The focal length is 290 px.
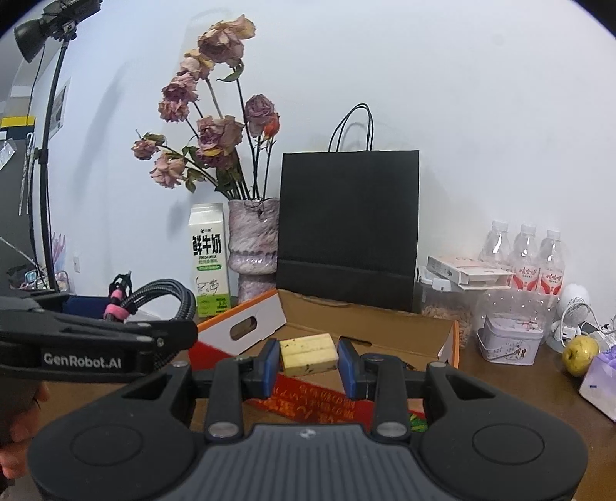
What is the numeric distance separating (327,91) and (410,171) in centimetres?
29.0

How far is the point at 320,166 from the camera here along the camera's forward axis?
0.464 m

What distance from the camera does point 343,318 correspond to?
1.576 feet

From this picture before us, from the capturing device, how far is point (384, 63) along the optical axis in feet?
1.483

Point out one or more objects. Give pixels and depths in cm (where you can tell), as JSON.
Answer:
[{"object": "pale yellow block", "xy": [307, 353], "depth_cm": 14.1}, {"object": "brown table", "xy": [512, 381], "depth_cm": 33.1}, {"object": "small tin", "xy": [510, 339], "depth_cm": 36.8}, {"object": "flat white carton", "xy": [467, 271], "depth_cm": 36.9}, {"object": "yellow-green apple", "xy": [580, 354]}]

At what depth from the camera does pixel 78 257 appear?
3.715 feet

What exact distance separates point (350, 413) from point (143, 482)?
240 mm

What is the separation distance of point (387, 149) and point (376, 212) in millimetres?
170

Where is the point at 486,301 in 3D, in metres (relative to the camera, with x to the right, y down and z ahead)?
(0.313, 0.041, 0.436)

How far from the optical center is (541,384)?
307 millimetres

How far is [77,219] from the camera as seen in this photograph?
3.494 ft

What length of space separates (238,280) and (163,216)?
40.4 cm

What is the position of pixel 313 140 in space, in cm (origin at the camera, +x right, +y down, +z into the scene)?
(0.8, -29.0, 55.9)

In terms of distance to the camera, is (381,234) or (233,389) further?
(381,234)

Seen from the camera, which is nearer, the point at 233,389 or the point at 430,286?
the point at 233,389

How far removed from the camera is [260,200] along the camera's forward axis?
0.511 meters

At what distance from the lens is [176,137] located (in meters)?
0.702

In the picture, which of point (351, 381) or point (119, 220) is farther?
point (119, 220)
